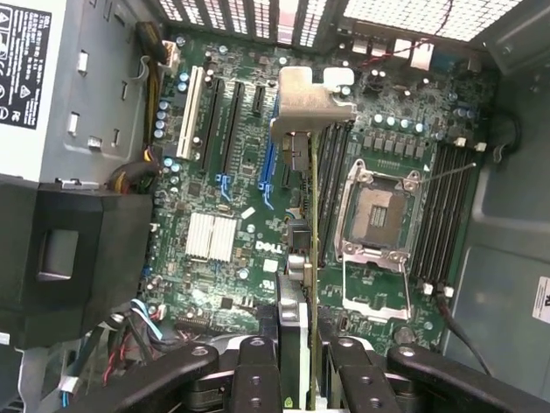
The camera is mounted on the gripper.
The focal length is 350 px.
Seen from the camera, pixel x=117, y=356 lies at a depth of 306 mm.
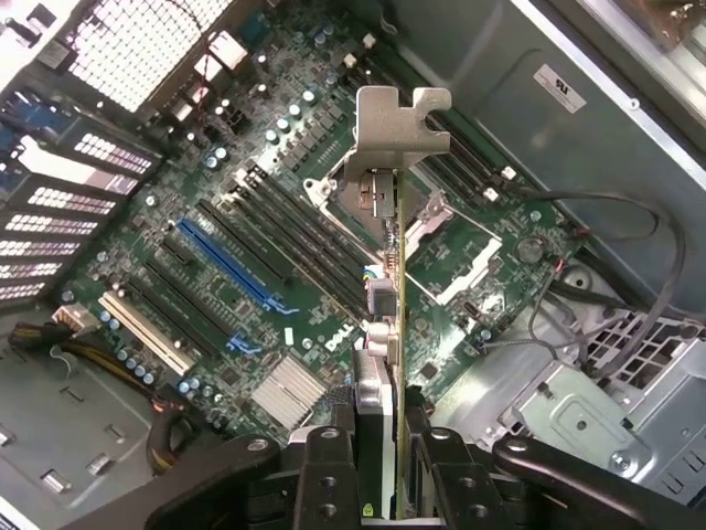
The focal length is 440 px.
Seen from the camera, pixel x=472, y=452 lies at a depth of 112 mm.
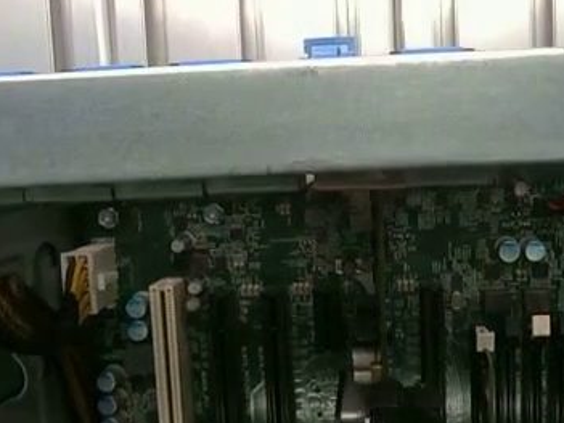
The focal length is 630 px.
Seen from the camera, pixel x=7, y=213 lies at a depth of 226 mm.
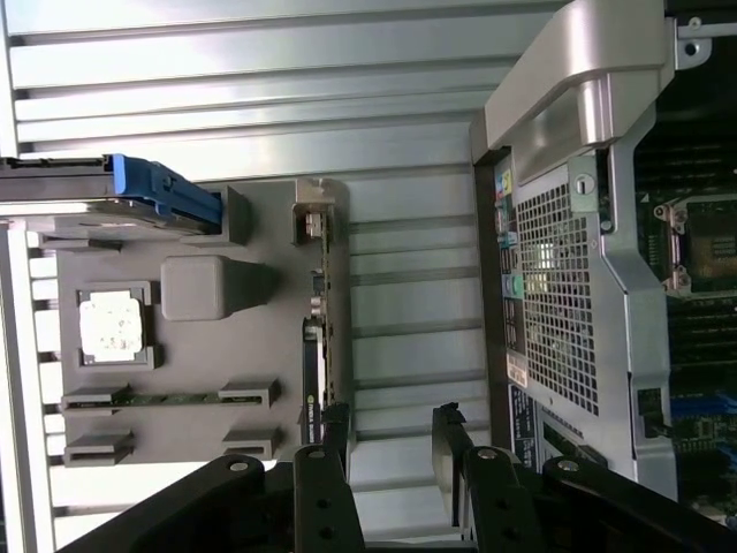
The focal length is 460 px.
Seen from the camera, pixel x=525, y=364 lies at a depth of 295 mm.
